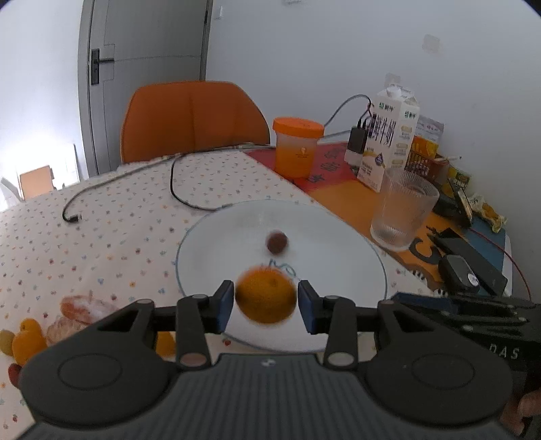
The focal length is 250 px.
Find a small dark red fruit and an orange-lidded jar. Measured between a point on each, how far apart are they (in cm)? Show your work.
Small dark red fruit: at (277, 241), depth ≈ 27.7 cm
Orange-lidded jar: at (297, 147), depth ≈ 45.5 cm
Offset across the image ≈ 16.9 cm
Depth offset = 45.5 − 27.7 = 17.8 cm
Total distance = √(offset across the image² + depth offset²) = √(16.9² + 17.8²) = 24.5 cm
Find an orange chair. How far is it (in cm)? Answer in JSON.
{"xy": [193, 118], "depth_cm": 71.0}
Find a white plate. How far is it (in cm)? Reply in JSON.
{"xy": [321, 230], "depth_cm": 30.2}
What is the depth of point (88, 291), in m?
0.208
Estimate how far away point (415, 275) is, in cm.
29.1
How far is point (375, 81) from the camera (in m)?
0.693
